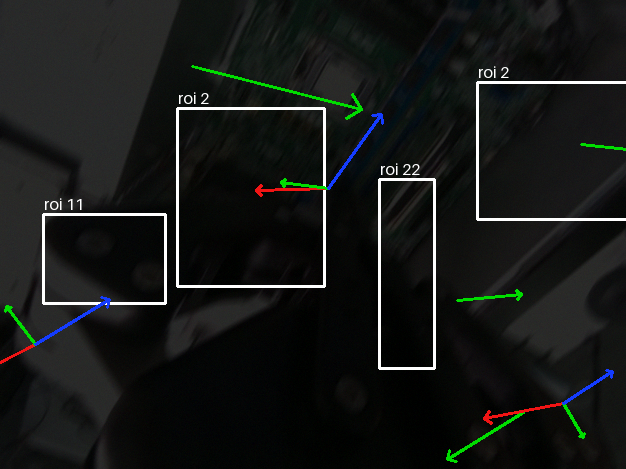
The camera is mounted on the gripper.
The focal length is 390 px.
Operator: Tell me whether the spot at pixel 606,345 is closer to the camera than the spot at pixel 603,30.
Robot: No.
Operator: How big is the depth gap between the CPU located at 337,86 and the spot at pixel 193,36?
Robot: Approx. 9.8 cm.
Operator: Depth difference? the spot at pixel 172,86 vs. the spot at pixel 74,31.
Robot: Approx. 4.8 cm.
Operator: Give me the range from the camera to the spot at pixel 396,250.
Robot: Approx. 41.2 cm.
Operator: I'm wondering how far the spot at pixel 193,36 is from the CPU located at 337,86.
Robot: Approx. 13.5 cm.
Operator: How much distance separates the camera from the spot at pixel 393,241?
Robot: Approx. 40.6 cm.
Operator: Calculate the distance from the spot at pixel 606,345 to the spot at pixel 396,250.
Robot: Approx. 30.1 cm.
